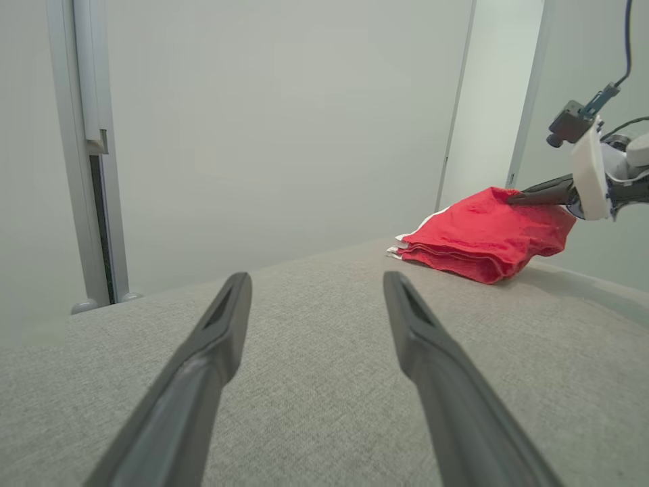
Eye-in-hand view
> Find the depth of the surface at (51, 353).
Approximately 21.2 centimeters.
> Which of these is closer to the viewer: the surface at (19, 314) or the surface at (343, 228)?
The surface at (19, 314).
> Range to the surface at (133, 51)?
Roughly 47.6 centimeters.
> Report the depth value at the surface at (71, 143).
Its depth is about 46.1 centimeters.
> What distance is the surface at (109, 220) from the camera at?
It's roughly 50.8 centimeters from the lens.
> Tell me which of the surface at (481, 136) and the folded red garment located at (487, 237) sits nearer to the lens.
The folded red garment located at (487, 237) is the nearer one.
